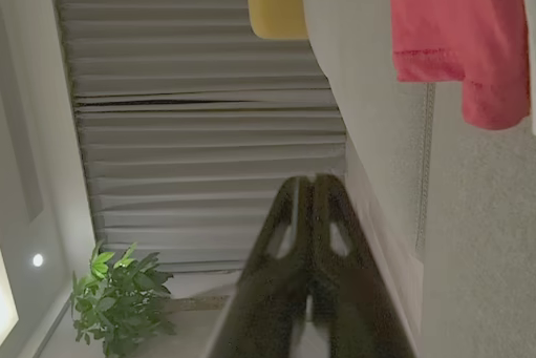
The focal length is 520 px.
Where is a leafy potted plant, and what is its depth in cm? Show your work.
Position in the image: (121, 303)
Opposite edges: (71, 310), (167, 306)
Apparent span = sqrt((167 - 71)**2 + (310 - 306)**2) = 96 px
Actual span ~ 61.6 cm
Depth = focal length * actual span / apparent span = 520 * 61.6 / 96 = 333.7 cm
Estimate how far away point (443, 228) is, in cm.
36.8
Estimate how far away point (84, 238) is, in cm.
411.6
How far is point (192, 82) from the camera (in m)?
3.781
